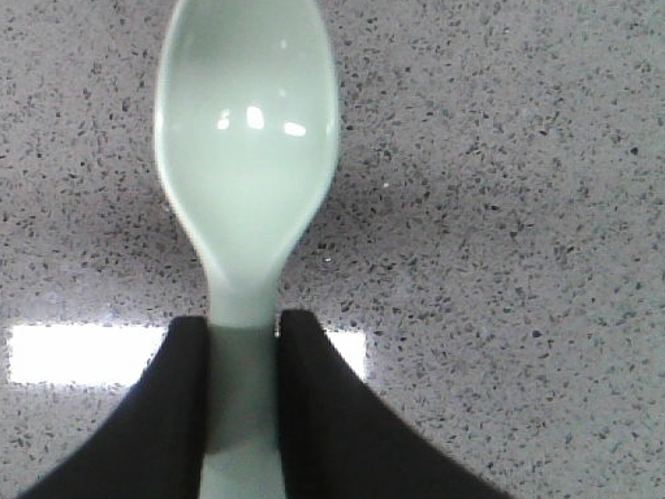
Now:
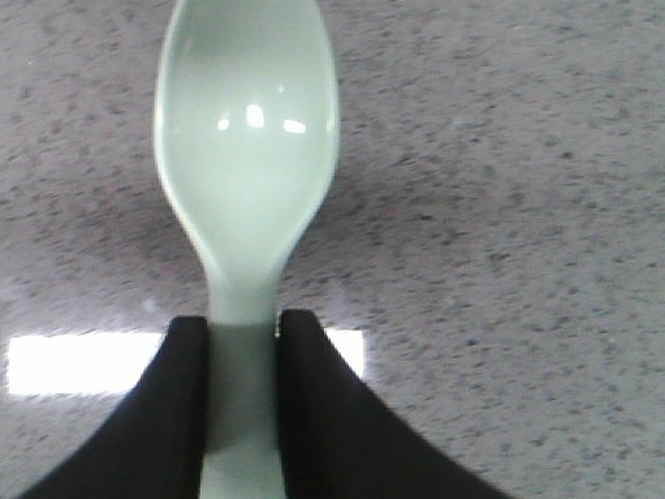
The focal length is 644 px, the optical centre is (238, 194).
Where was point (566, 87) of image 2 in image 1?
[634, 86]
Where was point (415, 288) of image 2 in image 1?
[478, 279]
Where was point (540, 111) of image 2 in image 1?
[607, 108]
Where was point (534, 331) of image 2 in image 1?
[593, 326]
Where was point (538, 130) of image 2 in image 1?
[604, 127]
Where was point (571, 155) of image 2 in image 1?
[636, 153]
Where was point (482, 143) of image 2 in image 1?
[549, 138]
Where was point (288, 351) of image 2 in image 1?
on the gripper
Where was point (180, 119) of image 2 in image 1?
moved
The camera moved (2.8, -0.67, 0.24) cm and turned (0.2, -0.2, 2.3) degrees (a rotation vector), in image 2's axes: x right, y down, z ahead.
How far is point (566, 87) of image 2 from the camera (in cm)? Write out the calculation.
In image 1: (634, 86)
Lens distortion: small
With the camera's turn undone = (634, 86) rotated by (-0.2, 0.2, -2.3) degrees = (632, 72)
Parallax in x = 632 - 566 = 66 px
Pixels from centre = 632 - 238 = 394 px
Depth = (focal length × move right - pixels from centre × move ahead) / parallax = (644 × 2.8 - 394 × 0.24) / 66 = (1803.2 - 94.56) / 66 = 1708.64 / 66 = 25.9 cm
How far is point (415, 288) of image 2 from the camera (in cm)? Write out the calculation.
In image 1: (478, 279)
Lens distortion: small
With the camera's turn undone = (478, 279) rotated by (-0.2, 0.2, -2.3) degrees = (484, 272)
Parallax in x = 484 - 415 = 69 px
Pixels from centre = 484 - 238 = 246 px
Depth = (focal length × move right - pixels from centre × move ahead) / parallax = (644 × 2.8 - 246 × 0.24) / 69 = (1803.2 - 59.04) / 69 = 1744.16 / 69 = 25.3 cm
